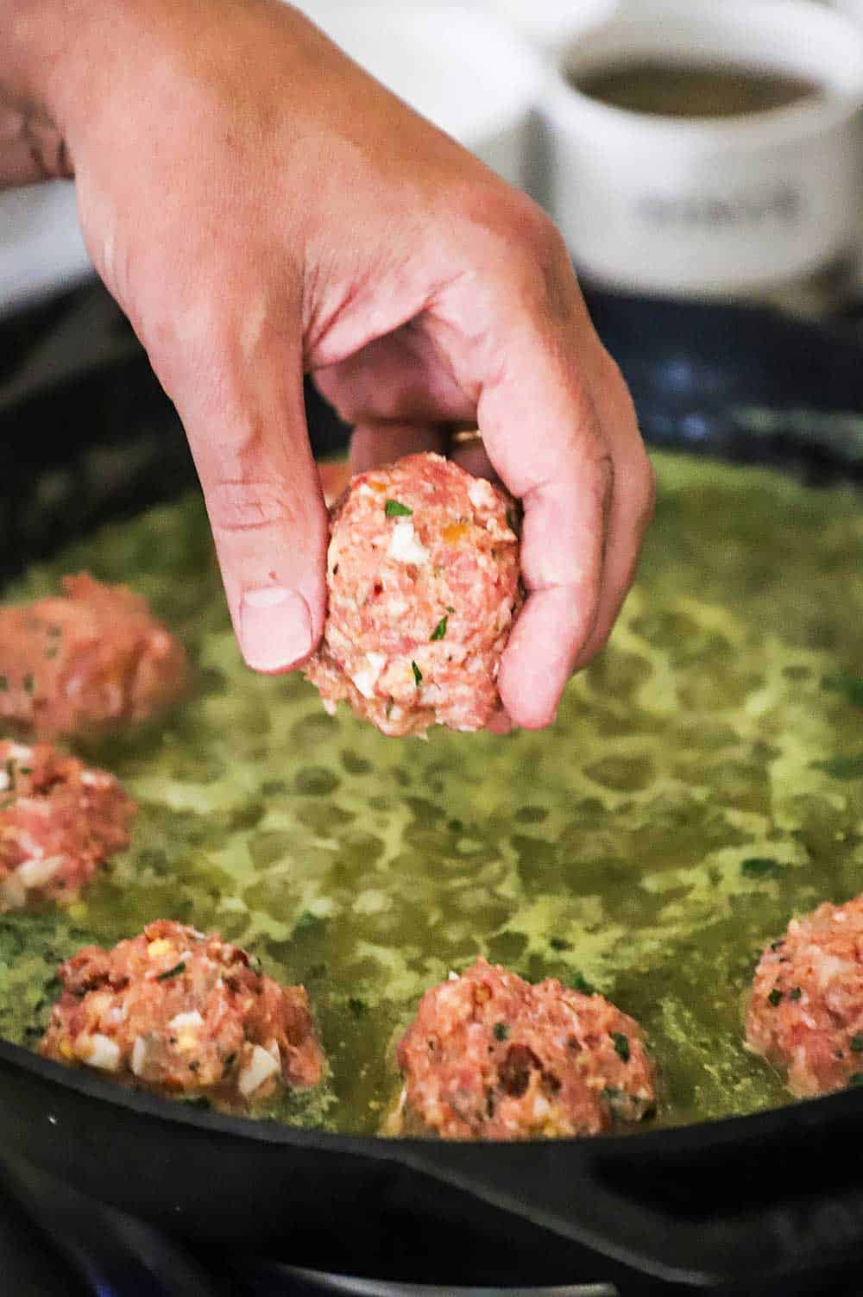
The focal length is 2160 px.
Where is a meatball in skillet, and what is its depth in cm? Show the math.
Pixel: (185, 1018)
Edge pixels: (62, 992), (319, 1049)
Size in pixels = sqrt((319 - 62)**2 + (1049 - 992)**2) = 263 px
Physical size ~ 4.8 cm
Distance = focal length * physical size / size in pixels = 2160 * 4.8 / 263 = 39.4 cm
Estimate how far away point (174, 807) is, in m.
0.47
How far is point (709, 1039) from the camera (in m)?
0.41
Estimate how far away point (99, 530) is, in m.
0.55
